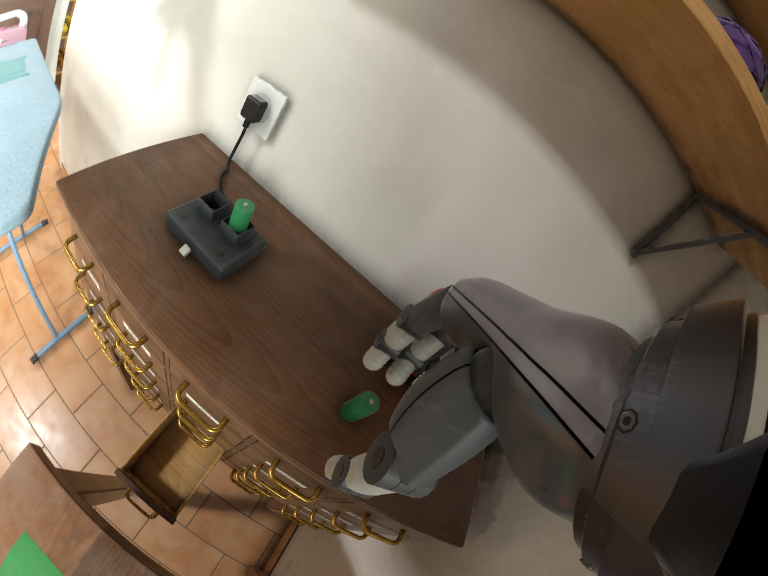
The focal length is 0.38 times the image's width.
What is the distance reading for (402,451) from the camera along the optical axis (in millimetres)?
78

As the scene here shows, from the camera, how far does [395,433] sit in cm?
8.2

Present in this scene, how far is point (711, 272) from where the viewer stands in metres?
0.26

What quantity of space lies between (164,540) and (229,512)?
28.5cm

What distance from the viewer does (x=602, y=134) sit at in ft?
0.85

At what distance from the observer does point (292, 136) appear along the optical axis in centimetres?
40.7

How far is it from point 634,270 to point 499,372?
1.406 ft

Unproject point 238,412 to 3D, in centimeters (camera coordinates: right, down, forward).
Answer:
(-14.6, 12.5, 25.3)

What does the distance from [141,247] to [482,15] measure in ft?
1.65

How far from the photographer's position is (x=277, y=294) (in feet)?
1.21

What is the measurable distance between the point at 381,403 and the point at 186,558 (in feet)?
3.38

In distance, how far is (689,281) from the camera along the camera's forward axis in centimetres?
28.4

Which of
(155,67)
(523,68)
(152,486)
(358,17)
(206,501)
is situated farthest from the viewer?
(206,501)

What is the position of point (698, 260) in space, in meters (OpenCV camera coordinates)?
(0.478, -0.042, 0.264)

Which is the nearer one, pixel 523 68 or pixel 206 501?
pixel 523 68

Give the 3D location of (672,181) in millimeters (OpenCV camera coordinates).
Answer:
(384, -142, 240)

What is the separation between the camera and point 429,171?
371 mm

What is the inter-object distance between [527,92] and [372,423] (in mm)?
449

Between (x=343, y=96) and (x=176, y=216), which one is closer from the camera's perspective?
(x=176, y=216)

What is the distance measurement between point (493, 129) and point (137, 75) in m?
0.85

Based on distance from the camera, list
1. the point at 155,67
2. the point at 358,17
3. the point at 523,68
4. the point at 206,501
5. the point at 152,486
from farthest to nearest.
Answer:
the point at 206,501, the point at 155,67, the point at 152,486, the point at 358,17, the point at 523,68

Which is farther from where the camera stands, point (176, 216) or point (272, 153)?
point (272, 153)

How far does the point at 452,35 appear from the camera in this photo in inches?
10.35
